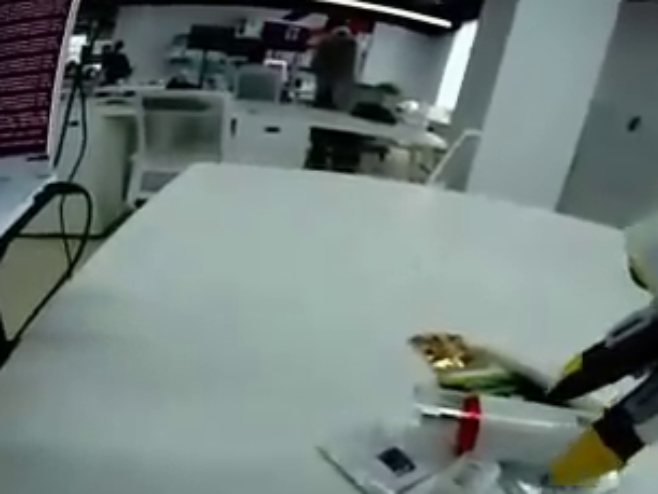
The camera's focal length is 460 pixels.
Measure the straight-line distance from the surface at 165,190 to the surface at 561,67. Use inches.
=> Estimated: 107.6 in.
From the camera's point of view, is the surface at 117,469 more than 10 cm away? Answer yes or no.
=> Yes
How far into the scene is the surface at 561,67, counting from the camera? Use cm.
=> The surface at 561,67 sits about 261.6 cm away.
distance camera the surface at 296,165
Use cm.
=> 245.8 cm.
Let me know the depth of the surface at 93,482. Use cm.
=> The depth is 24.3 cm.
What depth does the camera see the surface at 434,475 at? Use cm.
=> I'd say 27.8 cm.
